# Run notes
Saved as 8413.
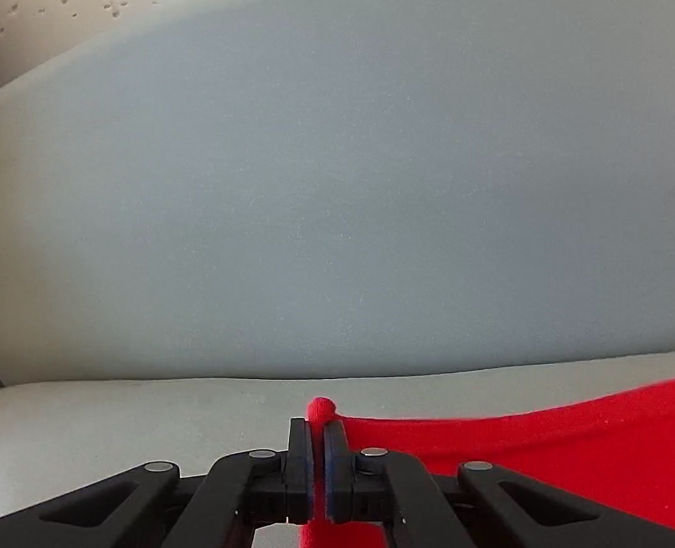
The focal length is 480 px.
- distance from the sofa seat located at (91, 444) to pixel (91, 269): 14.4 centimetres
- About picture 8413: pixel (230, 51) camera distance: 28.9 centimetres
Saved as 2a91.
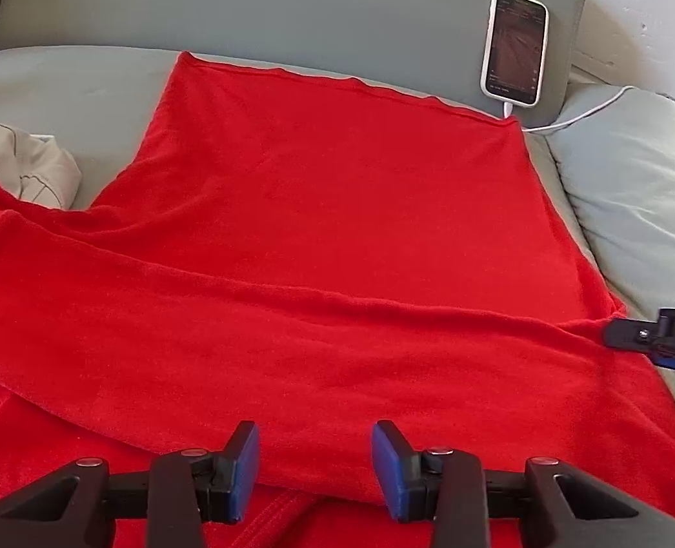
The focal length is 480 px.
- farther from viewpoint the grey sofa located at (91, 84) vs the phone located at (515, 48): the phone
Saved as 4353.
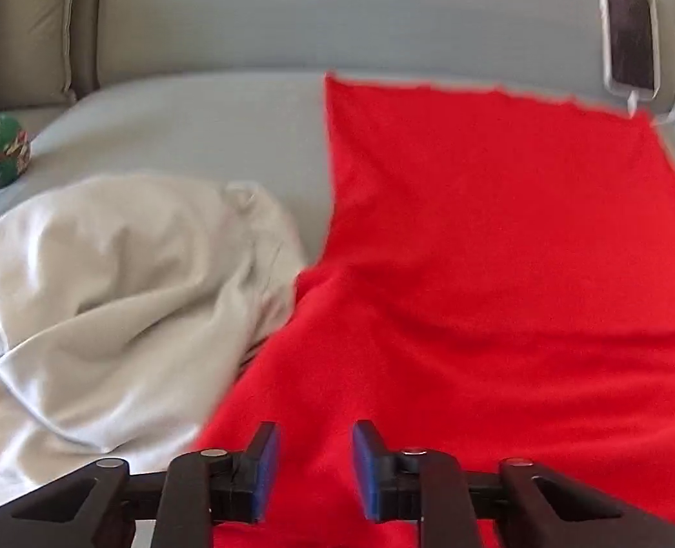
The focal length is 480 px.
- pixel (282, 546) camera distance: 15.8 centimetres
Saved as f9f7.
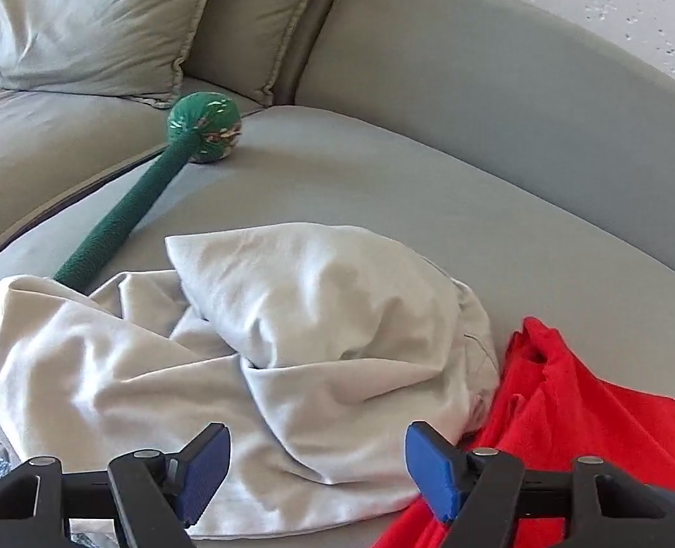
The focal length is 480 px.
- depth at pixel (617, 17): 60.5 centimetres
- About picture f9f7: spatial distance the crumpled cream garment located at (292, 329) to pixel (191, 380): 5.8 centimetres
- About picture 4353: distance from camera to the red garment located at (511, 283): 30.1 centimetres
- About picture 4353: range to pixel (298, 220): 35.5 centimetres
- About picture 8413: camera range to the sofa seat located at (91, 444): 24.6 centimetres
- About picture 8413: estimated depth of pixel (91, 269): 33.4 centimetres
